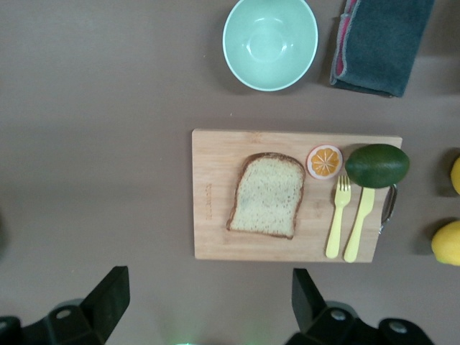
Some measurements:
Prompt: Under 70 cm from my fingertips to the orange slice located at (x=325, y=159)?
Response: yep

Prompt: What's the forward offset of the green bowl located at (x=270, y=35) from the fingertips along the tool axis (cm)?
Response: 24.4 cm

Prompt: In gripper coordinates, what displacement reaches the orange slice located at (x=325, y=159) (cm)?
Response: 16.2 cm right, 4.9 cm up, 28.2 cm forward

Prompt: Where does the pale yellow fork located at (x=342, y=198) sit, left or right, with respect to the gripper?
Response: right

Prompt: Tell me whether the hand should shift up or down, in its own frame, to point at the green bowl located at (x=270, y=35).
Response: up

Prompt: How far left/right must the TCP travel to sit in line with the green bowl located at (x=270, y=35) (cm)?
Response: 6.7 cm right

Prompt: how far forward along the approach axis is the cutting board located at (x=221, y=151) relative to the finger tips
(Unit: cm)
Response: 28.5 cm

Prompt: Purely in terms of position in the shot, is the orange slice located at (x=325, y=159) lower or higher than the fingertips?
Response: higher

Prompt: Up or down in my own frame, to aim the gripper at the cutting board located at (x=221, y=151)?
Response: up

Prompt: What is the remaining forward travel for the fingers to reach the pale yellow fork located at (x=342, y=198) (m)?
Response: 0.292 m

